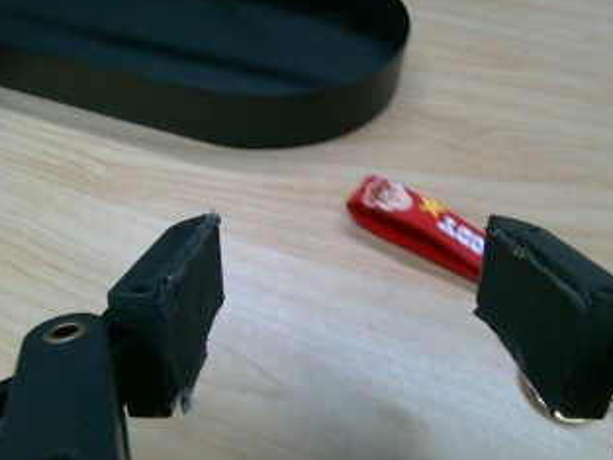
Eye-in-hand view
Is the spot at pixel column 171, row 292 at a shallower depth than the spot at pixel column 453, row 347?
Yes.

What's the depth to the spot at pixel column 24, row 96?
22.0 centimeters.

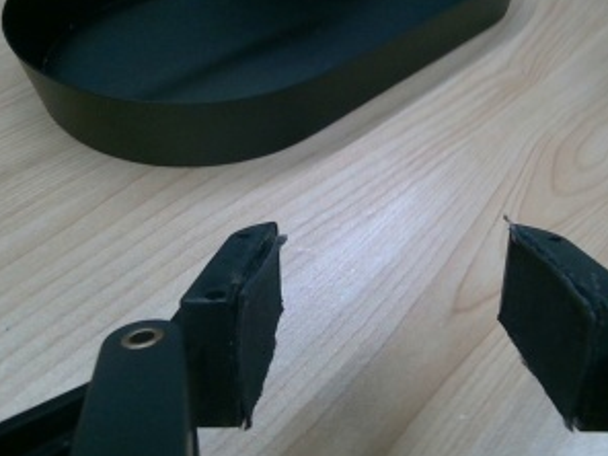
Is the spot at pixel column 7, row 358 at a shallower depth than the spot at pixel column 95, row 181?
Yes.

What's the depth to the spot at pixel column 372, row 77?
20.1 centimeters.

